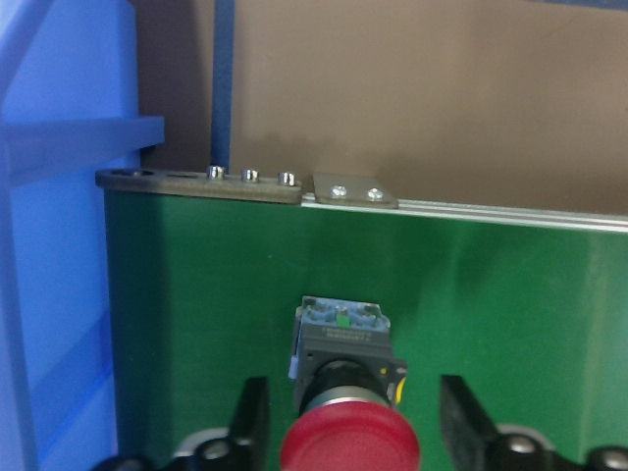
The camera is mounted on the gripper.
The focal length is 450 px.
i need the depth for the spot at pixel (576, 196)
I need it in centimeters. 24.7 cm.
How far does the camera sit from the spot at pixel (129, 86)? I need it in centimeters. 21.3 cm.
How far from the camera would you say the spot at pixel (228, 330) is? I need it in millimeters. 186 mm.
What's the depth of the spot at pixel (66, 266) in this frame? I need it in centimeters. 16.4 cm.
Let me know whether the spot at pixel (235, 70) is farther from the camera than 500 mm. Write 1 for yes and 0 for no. 0
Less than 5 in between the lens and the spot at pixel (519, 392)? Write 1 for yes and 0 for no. 0
